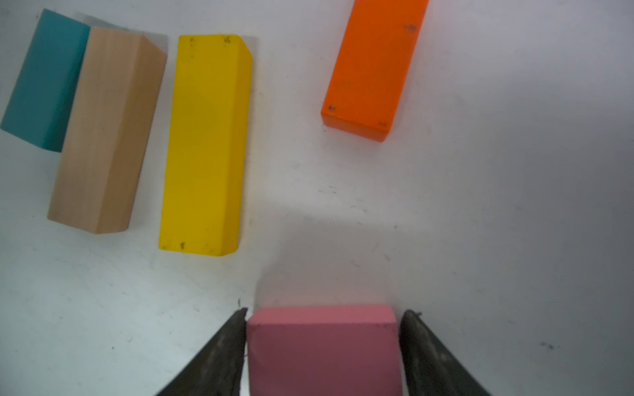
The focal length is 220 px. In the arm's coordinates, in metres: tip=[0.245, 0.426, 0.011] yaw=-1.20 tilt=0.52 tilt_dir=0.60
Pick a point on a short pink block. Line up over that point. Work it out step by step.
Short pink block: at (320, 351)
Spot straight below the gripper: (328, 325)
Offset right in the image ≈ -0.002 m
Offset up in the image ≈ -0.002 m
Image right, in the arm's axes = (cos(yaw), sin(yaw)) = (cos(-1.20), sin(-1.20)) = (0.362, -0.932)
Image up, in the arm's axes = (-sin(yaw), cos(yaw)) = (0.932, 0.362)
Move = offset right × image right + offset up × image up = -0.002 × (0.362, -0.932) + (-0.002) × (0.932, 0.362) = (-0.003, 0.001) m
Target = tip + move = (0.245, 0.426) + (-0.003, 0.001) = (0.242, 0.427) m
Length of the move = √((-0.003)² + 0.001²) = 0.003 m
Lined up before moving (within 0.02 m)? 0.003 < 0.02, so yes
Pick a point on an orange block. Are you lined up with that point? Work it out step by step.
Orange block: at (384, 22)
Spot straight below the gripper: (328, 325)
Offset right in the image ≈ 0.022 m
Offset up in the image ≈ 0.113 m
Image right, in the arm's axes = (cos(yaw), sin(yaw)) = (cos(-1.20), sin(-1.20)) = (0.362, -0.932)
Image up, in the arm's axes = (-sin(yaw), cos(yaw)) = (0.932, 0.362)
Move = offset right × image right + offset up × image up = 0.022 × (0.362, -0.932) + 0.113 × (0.932, 0.362) = (0.113, 0.020) m
Target = tip + move = (0.245, 0.426) + (0.113, 0.020) = (0.358, 0.446) m
Length of the move = √(0.113² + 0.020²) = 0.115 m
Lined up (within 0.02 m)? 0.115 ≥ 0.02, so no
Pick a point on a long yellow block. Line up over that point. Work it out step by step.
Long yellow block: at (212, 83)
Spot straight below the gripper: (328, 325)
Offset right in the image ≈ -0.048 m
Offset up in the image ≈ 0.095 m
Image right, in the arm's axes = (cos(yaw), sin(yaw)) = (cos(-1.20), sin(-1.20)) = (0.362, -0.932)
Image up, in the arm's axes = (-sin(yaw), cos(yaw)) = (0.932, 0.362)
Move = offset right × image right + offset up × image up = -0.048 × (0.362, -0.932) + 0.095 × (0.932, 0.362) = (0.071, 0.079) m
Target = tip + move = (0.245, 0.426) + (0.071, 0.079) = (0.316, 0.505) m
Length of the move = √(0.071² + 0.079²) = 0.106 m
Lined up before moving (within 0.02 m)? 0.106 ≥ 0.02, so no
